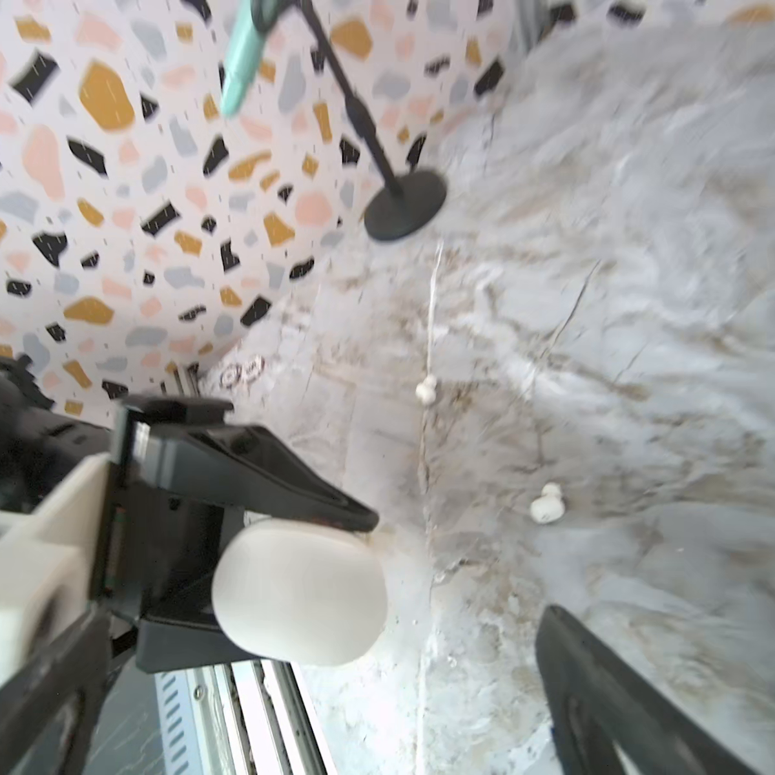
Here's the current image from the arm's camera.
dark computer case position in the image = no dark computer case visible
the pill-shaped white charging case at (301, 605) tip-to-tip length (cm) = 5.7
